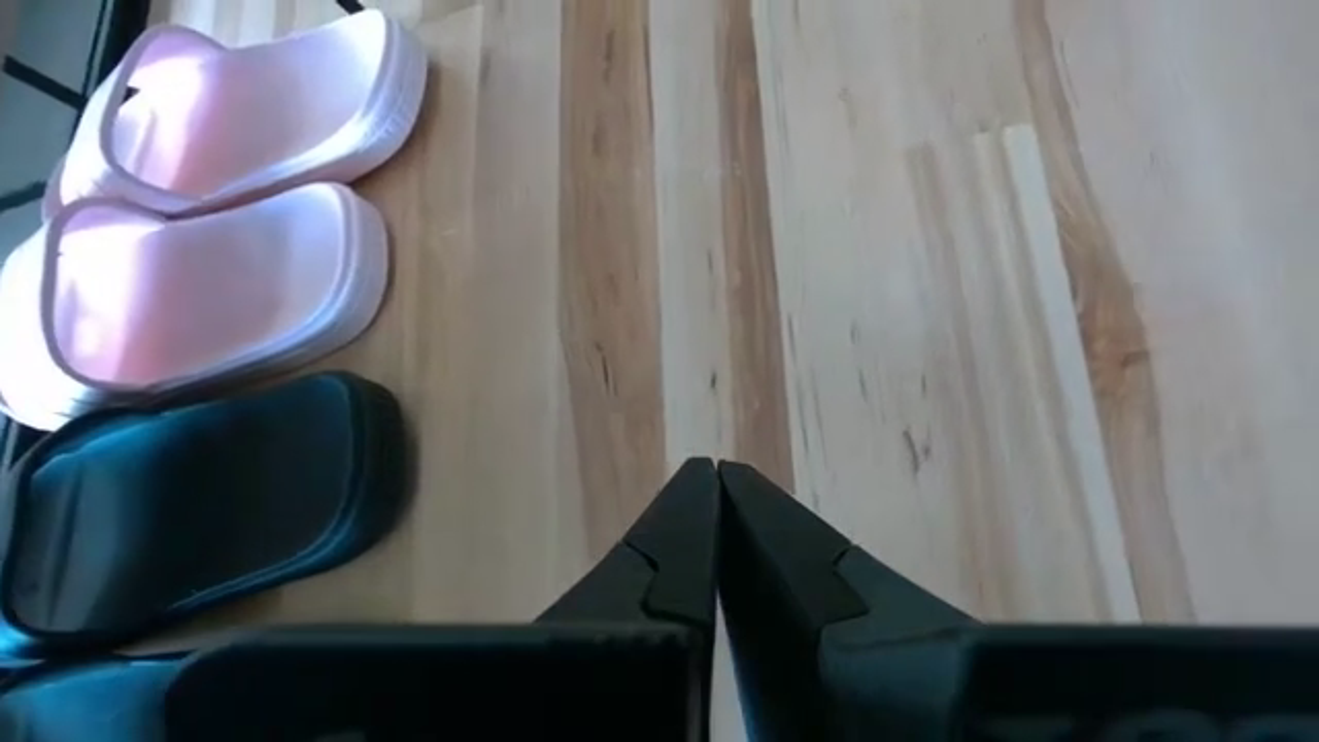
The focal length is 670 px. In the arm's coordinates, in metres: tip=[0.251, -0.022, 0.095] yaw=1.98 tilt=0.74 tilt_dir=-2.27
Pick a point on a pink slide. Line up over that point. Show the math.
Pink slide: pixel (258, 120)
Spot straight below the gripper: (835, 533)
Offset right in the picture ≈ -0.261 m
Offset up in the picture ≈ 0.207 m
Picture right, in the arm's axes = (cos(yaw), sin(yaw)) = (cos(1.98), sin(1.98)) = (-0.398, 0.917)
Picture up, in the arm's axes = (-sin(yaw), cos(yaw)) = (-0.917, -0.398)
Move = offset right × picture right + offset up × picture up = -0.261 × (-0.398, 0.917) + 0.207 × (-0.917, -0.398) = (-0.086, -0.322) m
Target = tip + move = (0.251, -0.022) + (-0.086, -0.322) = (0.165, -0.344) m
Distance to move = √((-0.086)² + (-0.322)²) = 0.333 m
Lined up before the move (within 0.02 m)? 0.333 ≥ 0.02, so no
